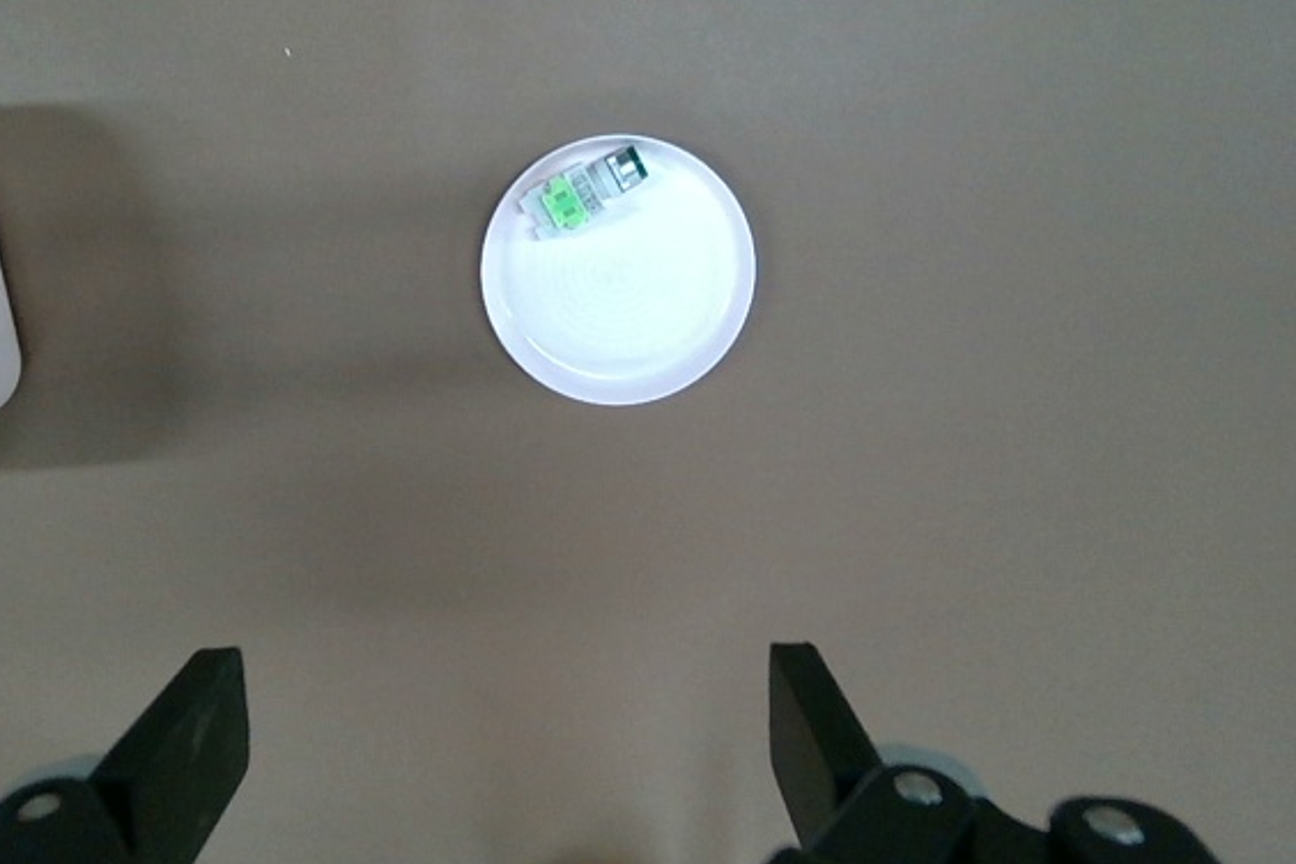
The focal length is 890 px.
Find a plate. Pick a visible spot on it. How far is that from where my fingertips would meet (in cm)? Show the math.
Where the fingertips would meet: pixel (507, 662), depth: about 16.4 cm
Plate: pixel (623, 311), depth: about 62.3 cm
Ahead = object depth - fingertip depth = 62.3 - 16.4 = 45.9 cm
Right of the fingertips: about 5.1 cm
Down from the fingertips: about -7.9 cm
Straight-line distance = sqrt(ahead^2 + right^2 + down^2) = sqrt(45.9^2 + 5.1^2 + (-7.9)^2) = 46.9 cm
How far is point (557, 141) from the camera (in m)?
0.597
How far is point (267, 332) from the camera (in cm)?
63.2
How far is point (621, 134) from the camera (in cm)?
59.4
